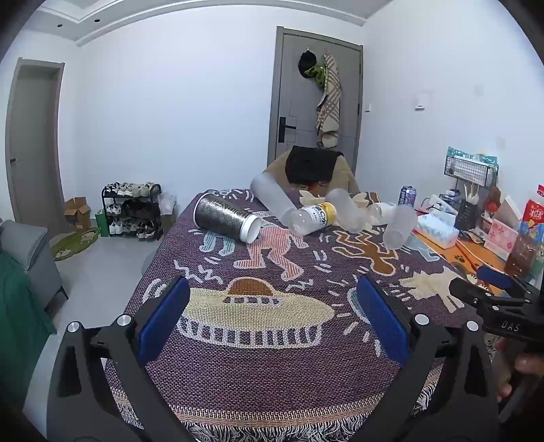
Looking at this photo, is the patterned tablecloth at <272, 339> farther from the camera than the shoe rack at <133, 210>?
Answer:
nope
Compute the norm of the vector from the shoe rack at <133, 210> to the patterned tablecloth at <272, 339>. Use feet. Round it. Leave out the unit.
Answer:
7
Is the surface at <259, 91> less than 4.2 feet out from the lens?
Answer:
nope
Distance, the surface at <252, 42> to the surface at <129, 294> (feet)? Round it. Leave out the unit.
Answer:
8
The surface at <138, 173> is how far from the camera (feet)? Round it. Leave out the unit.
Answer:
6
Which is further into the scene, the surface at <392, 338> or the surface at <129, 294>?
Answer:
surface at <129, 294>
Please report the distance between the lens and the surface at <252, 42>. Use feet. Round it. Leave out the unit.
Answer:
5
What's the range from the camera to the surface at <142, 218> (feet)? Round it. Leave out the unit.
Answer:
6
